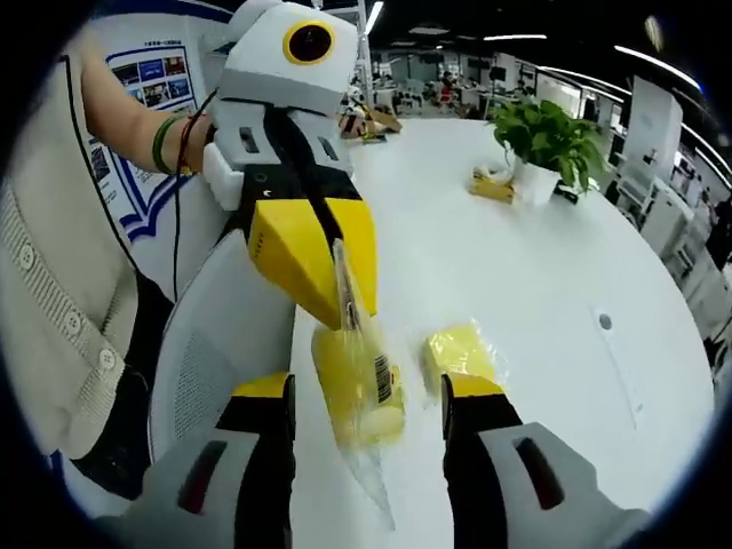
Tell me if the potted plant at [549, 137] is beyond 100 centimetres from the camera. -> no
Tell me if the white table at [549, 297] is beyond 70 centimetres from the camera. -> no
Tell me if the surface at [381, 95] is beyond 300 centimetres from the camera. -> yes
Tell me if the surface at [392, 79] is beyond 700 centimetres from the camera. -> no
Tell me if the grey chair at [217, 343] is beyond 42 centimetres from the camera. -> no
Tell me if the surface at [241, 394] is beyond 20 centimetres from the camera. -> no
